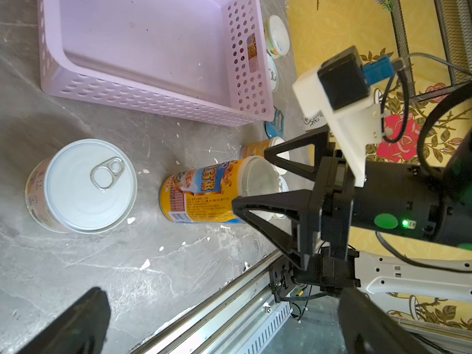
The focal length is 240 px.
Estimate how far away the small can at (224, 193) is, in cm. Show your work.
Physical size ≈ 15.2 cm
Edges: (161, 208), (278, 182)
Apparent size = √((278 - 161)² + (208 - 182)²) = 120 px
Depth = focal length · physical size / apparent size = 240 · 15.2 / 120 = 30.4 cm
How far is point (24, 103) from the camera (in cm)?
22.7
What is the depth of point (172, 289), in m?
0.32
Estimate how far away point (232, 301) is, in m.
0.40
